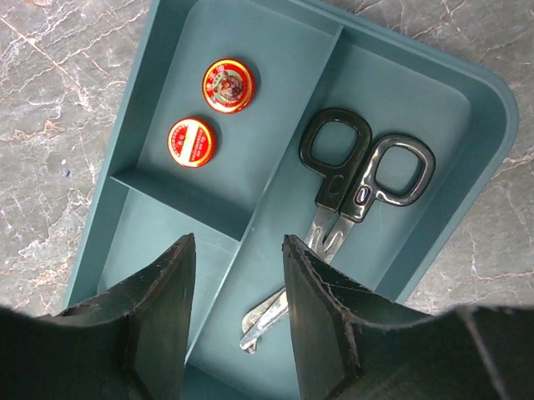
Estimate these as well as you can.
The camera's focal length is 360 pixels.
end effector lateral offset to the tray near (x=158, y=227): left: 2 inches
